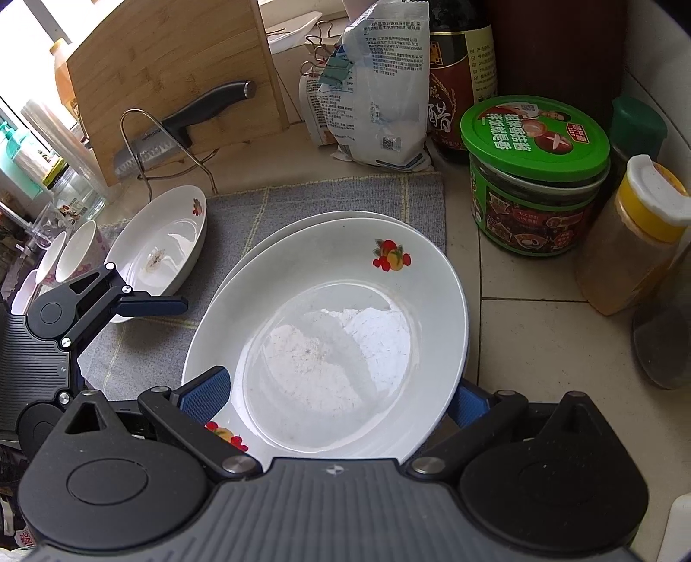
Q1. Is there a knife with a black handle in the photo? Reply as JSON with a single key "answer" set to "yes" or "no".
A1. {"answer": "yes"}

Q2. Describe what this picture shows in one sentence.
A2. A black gripper with blue pads reaches around stacked white plates with fruit decorations on a kitchen counter, with a wooden board, a knife, jars and bottles around them.

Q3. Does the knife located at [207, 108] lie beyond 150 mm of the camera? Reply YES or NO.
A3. YES.

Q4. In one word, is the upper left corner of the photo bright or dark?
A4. Bright

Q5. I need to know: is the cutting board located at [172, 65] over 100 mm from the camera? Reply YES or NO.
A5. YES.

